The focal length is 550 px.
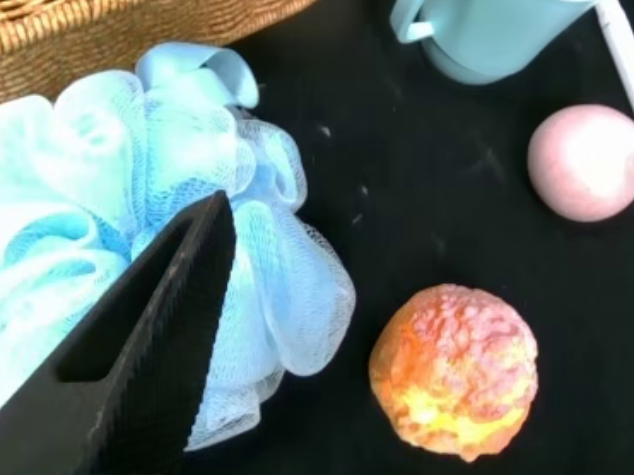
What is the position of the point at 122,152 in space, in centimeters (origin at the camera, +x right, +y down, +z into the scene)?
(-5.4, -2.4, 16.3)

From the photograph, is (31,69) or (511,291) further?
(511,291)

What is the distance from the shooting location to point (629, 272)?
30.6cm

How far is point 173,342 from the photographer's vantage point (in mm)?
96

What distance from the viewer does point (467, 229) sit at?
29.2cm

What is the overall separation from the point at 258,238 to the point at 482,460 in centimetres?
17.1

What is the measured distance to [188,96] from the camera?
0.624ft

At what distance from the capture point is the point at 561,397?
0.277m

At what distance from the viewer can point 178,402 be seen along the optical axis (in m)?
0.097

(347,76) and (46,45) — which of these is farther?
(347,76)

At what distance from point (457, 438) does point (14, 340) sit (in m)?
0.169

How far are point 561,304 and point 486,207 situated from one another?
2.68 inches

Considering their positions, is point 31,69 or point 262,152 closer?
point 262,152

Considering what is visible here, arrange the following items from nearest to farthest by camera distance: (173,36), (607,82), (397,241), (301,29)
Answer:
(173,36) → (397,241) → (301,29) → (607,82)

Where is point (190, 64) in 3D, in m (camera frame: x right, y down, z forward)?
(-0.048, -0.067, 0.219)

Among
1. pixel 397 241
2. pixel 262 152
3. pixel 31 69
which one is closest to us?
pixel 262 152

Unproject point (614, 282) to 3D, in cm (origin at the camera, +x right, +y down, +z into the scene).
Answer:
(17.3, 2.7, 30.2)

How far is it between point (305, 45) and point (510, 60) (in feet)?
0.367

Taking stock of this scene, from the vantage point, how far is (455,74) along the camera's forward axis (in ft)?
1.012

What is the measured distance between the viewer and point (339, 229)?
10.98 inches

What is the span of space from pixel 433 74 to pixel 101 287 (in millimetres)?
229

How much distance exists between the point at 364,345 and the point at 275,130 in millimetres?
115

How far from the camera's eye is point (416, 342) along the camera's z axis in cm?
23.2
